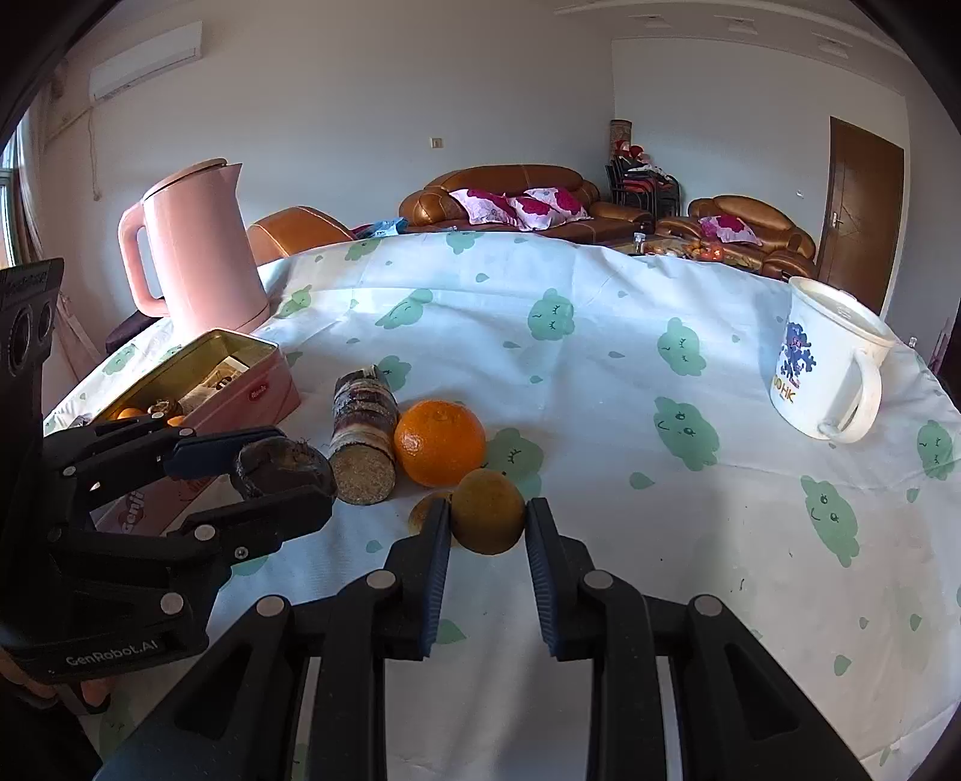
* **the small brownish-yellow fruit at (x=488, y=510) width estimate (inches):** 0.9
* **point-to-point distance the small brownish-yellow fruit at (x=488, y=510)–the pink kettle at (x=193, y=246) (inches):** 16.9
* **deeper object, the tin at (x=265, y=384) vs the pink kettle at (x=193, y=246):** pink kettle
